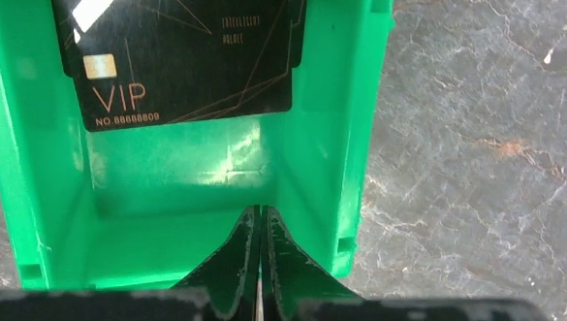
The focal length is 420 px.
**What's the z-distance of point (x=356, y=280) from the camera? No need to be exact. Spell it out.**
two hundred eighty-five millimetres

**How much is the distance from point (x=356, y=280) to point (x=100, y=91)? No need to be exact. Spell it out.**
two hundred four millimetres

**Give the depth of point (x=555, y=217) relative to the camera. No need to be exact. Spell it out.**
three hundred six millimetres

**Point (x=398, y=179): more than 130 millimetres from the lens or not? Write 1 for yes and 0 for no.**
1

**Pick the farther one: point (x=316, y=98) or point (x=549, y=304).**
point (x=549, y=304)

